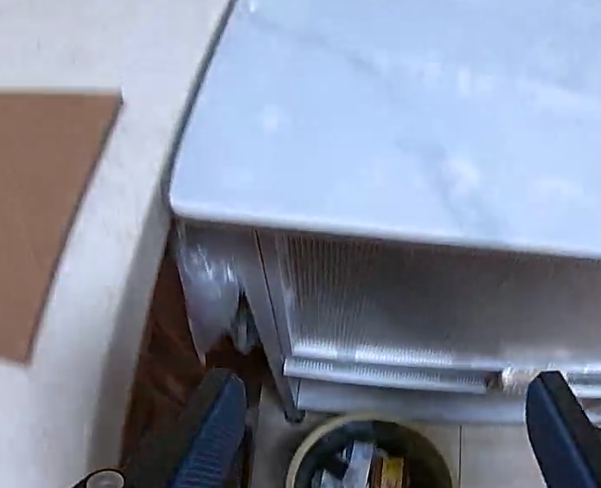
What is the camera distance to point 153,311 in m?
0.299

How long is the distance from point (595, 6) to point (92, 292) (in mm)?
432

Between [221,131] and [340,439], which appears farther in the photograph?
[340,439]

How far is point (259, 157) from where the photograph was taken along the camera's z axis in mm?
295

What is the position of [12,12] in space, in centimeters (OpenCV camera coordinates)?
(-24.8, -18.7, 37.1)

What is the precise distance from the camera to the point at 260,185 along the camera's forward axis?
0.286 meters

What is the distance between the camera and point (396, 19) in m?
0.350

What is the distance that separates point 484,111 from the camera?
1.025 feet

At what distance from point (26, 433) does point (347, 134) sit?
234mm

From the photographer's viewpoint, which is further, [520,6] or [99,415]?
[520,6]

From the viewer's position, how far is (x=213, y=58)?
0.344 metres

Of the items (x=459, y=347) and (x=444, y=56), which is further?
(x=459, y=347)

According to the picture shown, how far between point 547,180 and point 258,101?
178 millimetres

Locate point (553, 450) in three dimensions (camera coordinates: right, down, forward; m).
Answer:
(0.047, 0.040, 0.089)

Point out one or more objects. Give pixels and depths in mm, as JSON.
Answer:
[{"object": "white table", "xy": [533, 106], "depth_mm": 316}]

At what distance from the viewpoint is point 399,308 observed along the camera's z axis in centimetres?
42.9

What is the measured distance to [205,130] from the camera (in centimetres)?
30.4
